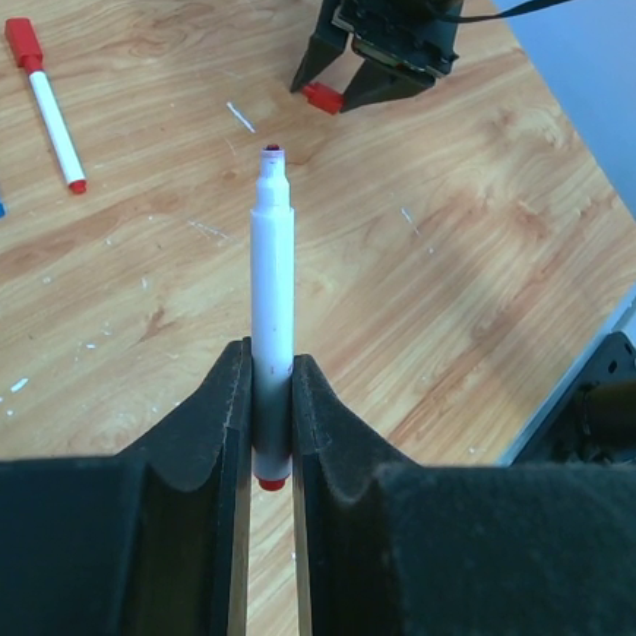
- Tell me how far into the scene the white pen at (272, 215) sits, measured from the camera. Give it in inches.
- Estimated at 4.5in.
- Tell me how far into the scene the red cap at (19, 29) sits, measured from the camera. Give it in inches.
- Estimated at 12.3in.
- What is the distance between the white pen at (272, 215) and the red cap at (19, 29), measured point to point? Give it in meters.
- roughly 0.276m
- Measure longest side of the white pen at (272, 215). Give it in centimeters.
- It's 7.5cm long.
